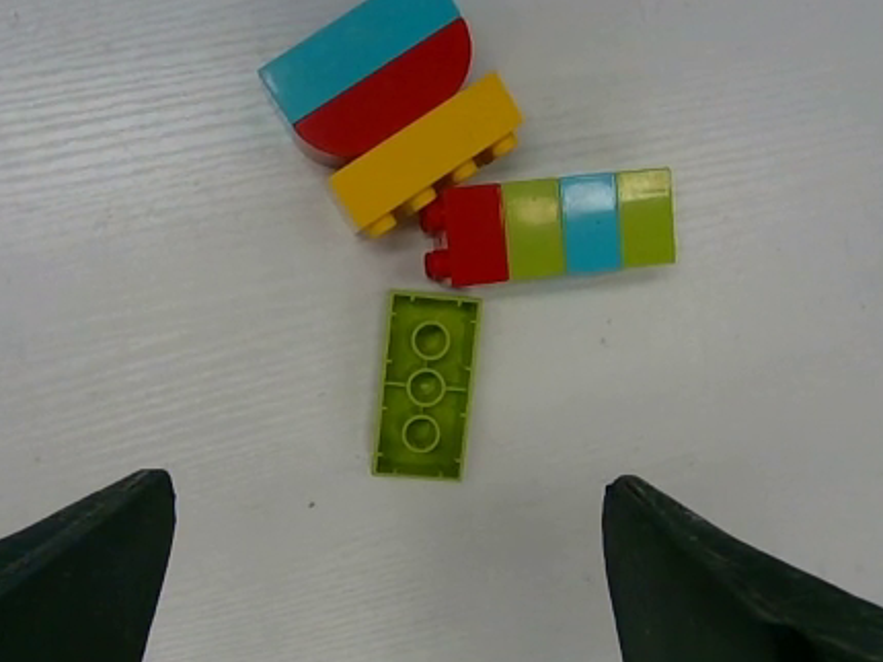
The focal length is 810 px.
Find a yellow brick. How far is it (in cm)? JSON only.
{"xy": [471, 128], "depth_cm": 25.2}
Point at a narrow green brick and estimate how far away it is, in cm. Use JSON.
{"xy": [430, 346], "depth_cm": 27.9}
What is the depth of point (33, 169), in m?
0.266
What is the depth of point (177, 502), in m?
0.287
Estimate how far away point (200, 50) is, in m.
0.267
